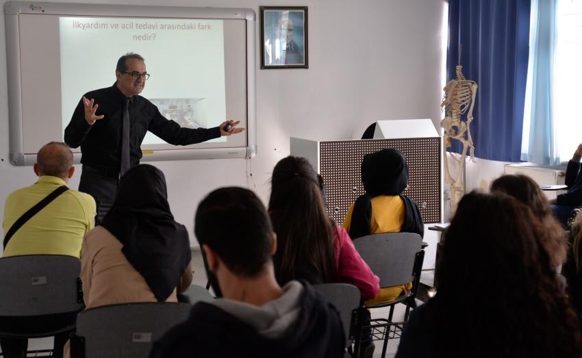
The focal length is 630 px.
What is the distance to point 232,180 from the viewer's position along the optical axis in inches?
243

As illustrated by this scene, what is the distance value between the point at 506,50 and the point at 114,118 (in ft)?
11.3

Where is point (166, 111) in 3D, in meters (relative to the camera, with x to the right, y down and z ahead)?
(-1.15, -0.62, 5.84)

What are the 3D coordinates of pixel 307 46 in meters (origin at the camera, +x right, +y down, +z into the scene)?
(0.16, -1.30, 6.18)

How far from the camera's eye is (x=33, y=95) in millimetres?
5391

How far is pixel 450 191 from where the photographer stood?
6207 mm

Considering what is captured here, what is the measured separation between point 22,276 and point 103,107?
183cm

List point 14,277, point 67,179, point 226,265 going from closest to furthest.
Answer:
point 226,265 < point 14,277 < point 67,179

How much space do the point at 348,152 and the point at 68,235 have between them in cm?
202

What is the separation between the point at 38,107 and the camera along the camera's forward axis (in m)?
5.41

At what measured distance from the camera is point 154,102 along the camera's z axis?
5.80 metres

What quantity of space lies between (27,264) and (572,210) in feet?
11.6

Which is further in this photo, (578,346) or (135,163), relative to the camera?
(135,163)

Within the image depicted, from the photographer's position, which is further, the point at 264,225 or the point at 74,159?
the point at 74,159

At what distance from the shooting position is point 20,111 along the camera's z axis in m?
5.38

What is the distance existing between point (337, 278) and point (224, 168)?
12.8ft

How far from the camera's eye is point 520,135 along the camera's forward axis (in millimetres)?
5453

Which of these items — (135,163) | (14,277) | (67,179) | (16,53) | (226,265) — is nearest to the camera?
(226,265)

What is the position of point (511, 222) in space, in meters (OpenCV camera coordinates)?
(0.44, 0.09, 1.26)

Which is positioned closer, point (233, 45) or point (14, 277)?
point (14, 277)

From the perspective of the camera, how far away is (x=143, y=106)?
4.23 m

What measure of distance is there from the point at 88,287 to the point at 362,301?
1.06m

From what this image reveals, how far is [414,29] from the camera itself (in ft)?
21.3
